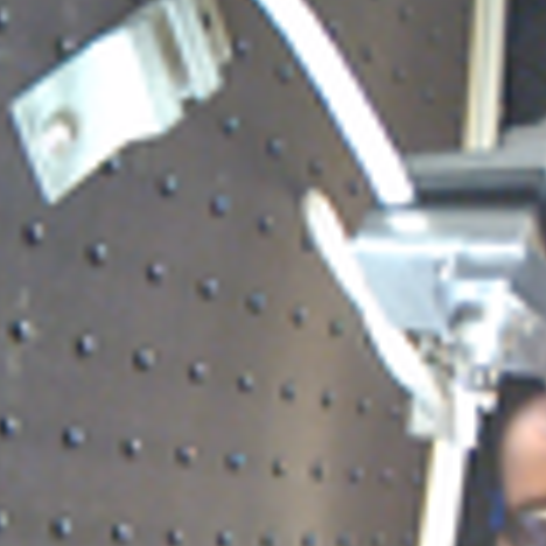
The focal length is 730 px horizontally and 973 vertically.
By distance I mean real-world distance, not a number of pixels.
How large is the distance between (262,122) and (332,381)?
0.307 ft

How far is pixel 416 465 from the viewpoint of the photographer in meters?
0.373

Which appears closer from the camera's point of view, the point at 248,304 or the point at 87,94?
the point at 87,94

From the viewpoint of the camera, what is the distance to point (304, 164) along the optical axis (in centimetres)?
31.5

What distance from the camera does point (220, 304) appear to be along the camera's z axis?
0.287 m

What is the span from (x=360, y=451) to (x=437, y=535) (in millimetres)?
81

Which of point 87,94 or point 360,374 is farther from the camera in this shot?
point 360,374

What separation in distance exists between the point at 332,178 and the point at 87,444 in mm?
142

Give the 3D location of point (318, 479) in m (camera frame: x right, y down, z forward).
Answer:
(0.021, 0.070, 0.325)

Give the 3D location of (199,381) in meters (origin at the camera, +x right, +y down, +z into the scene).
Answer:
(-0.028, 0.031, 0.281)

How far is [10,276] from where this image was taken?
230 millimetres

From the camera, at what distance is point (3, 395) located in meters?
0.229

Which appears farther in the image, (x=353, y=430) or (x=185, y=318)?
(x=353, y=430)

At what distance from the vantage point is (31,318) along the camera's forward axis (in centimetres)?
23.5

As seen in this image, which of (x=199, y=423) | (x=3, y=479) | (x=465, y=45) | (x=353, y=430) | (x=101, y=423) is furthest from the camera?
(x=465, y=45)

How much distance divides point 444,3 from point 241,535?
0.234 meters

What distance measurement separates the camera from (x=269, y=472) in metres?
0.306

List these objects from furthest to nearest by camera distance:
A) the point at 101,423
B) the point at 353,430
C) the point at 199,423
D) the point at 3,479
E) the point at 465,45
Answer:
the point at 465,45, the point at 353,430, the point at 199,423, the point at 101,423, the point at 3,479

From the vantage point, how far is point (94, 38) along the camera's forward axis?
24.7 centimetres

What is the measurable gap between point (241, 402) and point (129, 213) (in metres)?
0.076

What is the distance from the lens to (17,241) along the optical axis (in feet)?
0.757

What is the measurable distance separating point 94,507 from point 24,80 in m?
0.115

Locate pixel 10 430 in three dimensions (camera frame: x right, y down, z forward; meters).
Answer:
(-0.087, 0.040, 0.233)
